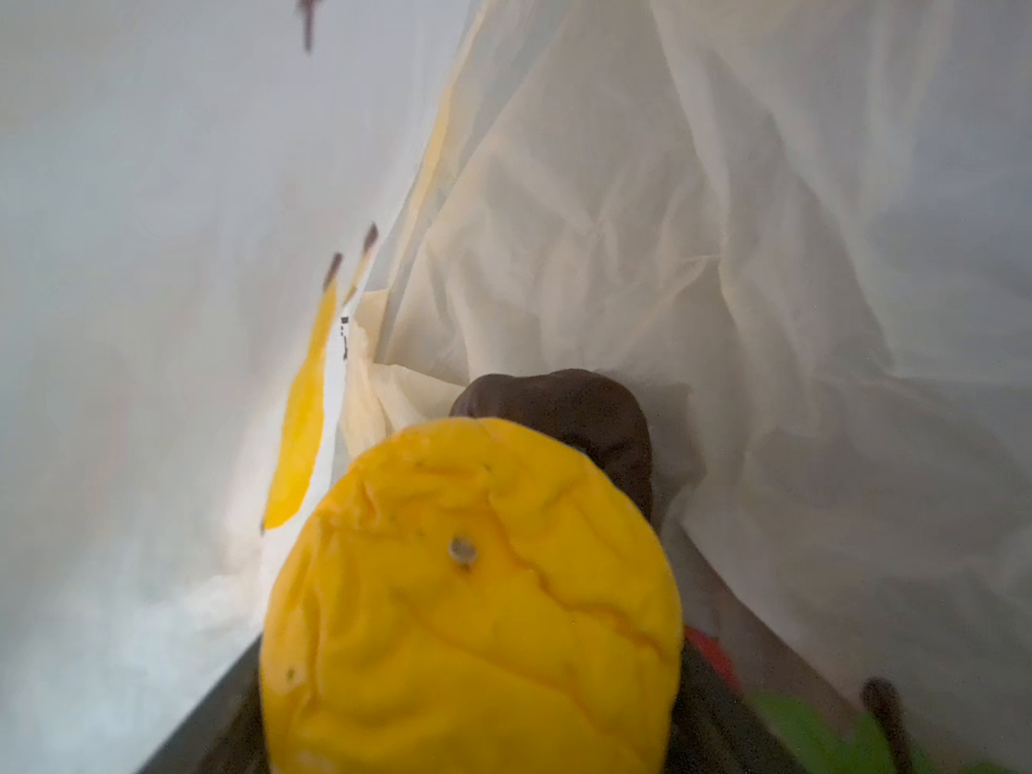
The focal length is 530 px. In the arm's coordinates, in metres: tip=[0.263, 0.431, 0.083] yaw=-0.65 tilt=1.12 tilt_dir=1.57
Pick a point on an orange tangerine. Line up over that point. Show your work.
Orange tangerine: at (465, 626)
Spot straight below the gripper: (477, 666)
Gap right in the image ~ 0.023 m, after correcting for the viewing angle (in raw pixels, the point is left of the landing spot)
Gap up in the image ~ 0.008 m
Image right, in the arm's axes = (cos(yaw), sin(yaw)) = (cos(-0.65), sin(-0.65)) = (0.796, -0.605)
Image up, in the arm's axes = (-sin(yaw), cos(yaw)) = (0.605, 0.796)
Move = gap right * image right + gap up * image up = 0.023 * (0.796, -0.605) + 0.008 * (0.605, 0.796) = (0.023, -0.008) m
New position = tip + move = (0.263, 0.431) + (0.023, -0.008) = (0.286, 0.423) m
Distance to move = sqrt(0.023**2 + (-0.008)**2) = 0.024 m
Lined up to begin with (within 0.02 m)? 0.024 >= 0.02, so no
